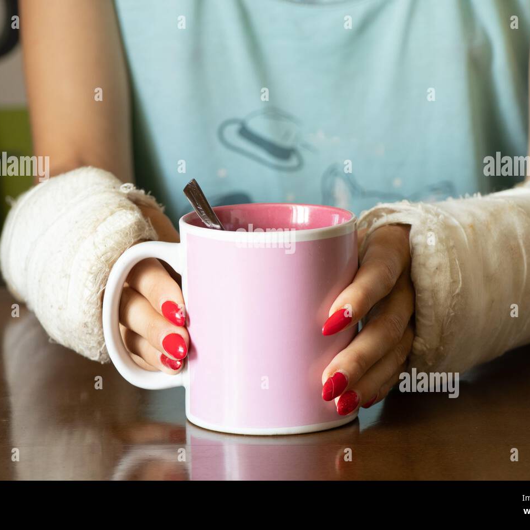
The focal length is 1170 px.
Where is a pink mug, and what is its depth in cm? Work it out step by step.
Location: (251, 316)
Edges: (213, 428), (286, 205)
Span in the image = sqrt((286 - 213)^2 + (428 - 205)^2) = 235 px
Real span ≈ 10.5 cm
Distance from the camera = focal length * real span / span in the image = 1170 * 10.5 / 235 = 52.3 cm
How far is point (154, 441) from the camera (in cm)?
54.2
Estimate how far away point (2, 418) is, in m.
0.574
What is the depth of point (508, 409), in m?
0.573
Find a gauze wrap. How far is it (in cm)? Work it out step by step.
Location: (71, 251)
Edges: (50, 336), (92, 167)
Span in the image = sqrt((92 - 50)^2 + (336 - 167)^2) = 174 px
Real span ≈ 9.1 cm
Distance from the camera = focal length * real span / span in the image = 1170 * 9.1 / 174 = 61.2 cm
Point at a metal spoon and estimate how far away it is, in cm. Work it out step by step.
Location: (201, 205)
Edges: (187, 184), (218, 229)
Span in the image = sqrt((218 - 187)^2 + (229 - 184)^2) = 55 px
Real span ≈ 2.6 cm
Distance from the camera = focal length * real span / span in the image = 1170 * 2.6 / 55 = 55.3 cm
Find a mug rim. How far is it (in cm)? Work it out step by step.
Location: (294, 232)
Edges: (178, 224), (356, 221)
Span in the image = sqrt((356 - 178)^2 + (224 - 221)^2) = 178 px
Real span ≈ 7.8 cm
Distance from the camera = focal length * real span / span in the image = 1170 * 7.8 / 178 = 51.3 cm
